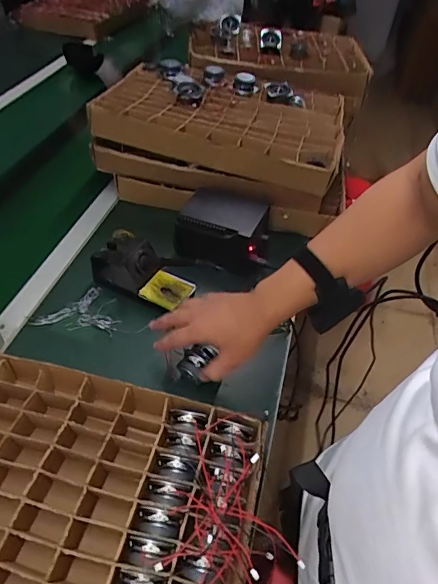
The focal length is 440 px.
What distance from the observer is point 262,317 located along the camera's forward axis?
1.713 ft

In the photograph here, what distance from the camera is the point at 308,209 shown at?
2.818 feet

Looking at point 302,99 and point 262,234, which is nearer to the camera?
point 262,234

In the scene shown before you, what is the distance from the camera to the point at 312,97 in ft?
3.068

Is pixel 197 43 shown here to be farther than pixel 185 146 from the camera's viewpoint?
Yes

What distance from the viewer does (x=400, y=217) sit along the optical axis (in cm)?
45.3

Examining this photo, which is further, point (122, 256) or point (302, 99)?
point (302, 99)

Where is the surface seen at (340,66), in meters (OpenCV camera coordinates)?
(0.294, -0.547, 1.081)

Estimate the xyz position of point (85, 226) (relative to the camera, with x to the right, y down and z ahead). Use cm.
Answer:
(-26.3, -12.9, 88.1)

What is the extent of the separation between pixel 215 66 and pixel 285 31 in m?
0.332

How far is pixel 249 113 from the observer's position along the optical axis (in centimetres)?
89.0

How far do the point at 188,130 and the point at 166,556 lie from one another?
2.172 ft

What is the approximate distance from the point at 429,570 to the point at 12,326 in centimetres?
61.5

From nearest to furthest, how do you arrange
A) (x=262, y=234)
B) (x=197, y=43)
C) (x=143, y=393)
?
1. (x=143, y=393)
2. (x=262, y=234)
3. (x=197, y=43)

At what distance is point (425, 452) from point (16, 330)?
1.931ft

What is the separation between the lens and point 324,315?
534 mm

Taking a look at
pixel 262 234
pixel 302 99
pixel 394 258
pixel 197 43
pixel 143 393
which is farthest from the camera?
pixel 197 43

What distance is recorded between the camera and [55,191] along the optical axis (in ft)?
3.527

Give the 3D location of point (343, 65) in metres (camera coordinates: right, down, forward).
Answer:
(0.303, -0.554, 1.086)

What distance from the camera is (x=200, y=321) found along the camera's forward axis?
1.819ft

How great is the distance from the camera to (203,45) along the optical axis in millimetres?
1227

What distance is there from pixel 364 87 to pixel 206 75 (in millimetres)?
415

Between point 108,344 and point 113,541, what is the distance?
0.925ft
